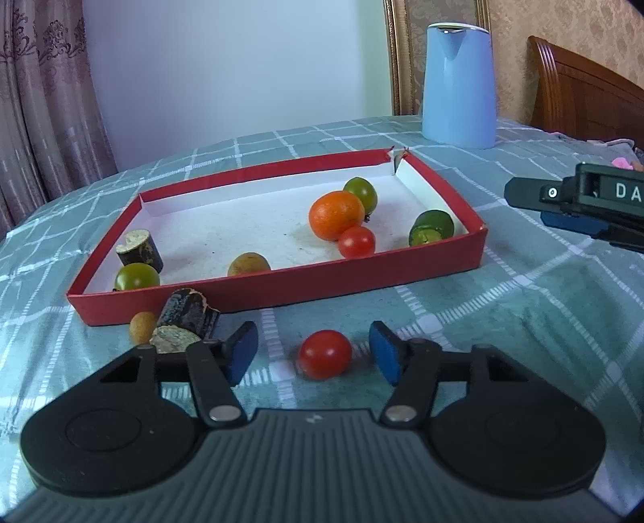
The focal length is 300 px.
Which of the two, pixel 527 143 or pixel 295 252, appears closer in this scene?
pixel 295 252

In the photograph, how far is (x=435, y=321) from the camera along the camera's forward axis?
0.17m

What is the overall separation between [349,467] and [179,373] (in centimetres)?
6.4

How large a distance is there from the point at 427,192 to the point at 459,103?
28.0 cm

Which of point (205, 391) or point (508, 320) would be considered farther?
point (508, 320)

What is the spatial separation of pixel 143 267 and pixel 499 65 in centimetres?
130.5

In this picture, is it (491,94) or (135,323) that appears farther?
(491,94)

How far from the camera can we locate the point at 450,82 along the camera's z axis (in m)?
0.41

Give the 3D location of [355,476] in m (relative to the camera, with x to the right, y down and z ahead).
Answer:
(0.008, 0.041, 0.044)

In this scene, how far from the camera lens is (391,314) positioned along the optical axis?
6.99 inches

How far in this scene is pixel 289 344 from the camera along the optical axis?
16.6cm

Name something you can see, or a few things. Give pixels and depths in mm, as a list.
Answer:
- red cherry tomato (325,354): 137 mm
- checked cloth (523,322): 149 mm
- small tan fruit (142,322): 159 mm
- red tray (282,288): 180 mm

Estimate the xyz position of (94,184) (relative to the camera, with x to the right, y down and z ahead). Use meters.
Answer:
(-0.514, -0.168, 0.552)

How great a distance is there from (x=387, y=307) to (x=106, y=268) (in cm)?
24.1

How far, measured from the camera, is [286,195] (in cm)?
32.3

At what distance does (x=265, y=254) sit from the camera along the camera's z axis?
0.24 m

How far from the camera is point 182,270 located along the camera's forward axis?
232mm

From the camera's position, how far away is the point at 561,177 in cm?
33.7
